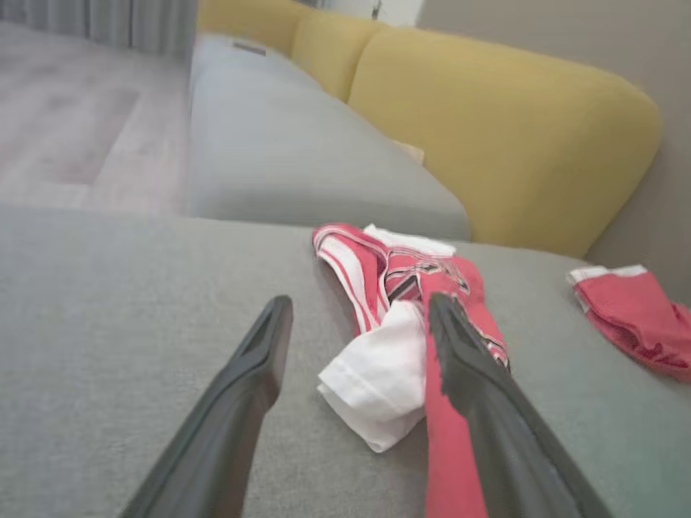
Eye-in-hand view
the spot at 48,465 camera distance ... 14.8 centimeters
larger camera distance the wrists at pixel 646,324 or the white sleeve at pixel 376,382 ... The wrists
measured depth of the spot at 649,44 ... 78.1 centimeters
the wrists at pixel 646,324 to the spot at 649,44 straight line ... 80.9 centimeters
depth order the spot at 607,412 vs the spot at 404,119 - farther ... The spot at 404,119
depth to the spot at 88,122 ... 142.3 centimeters
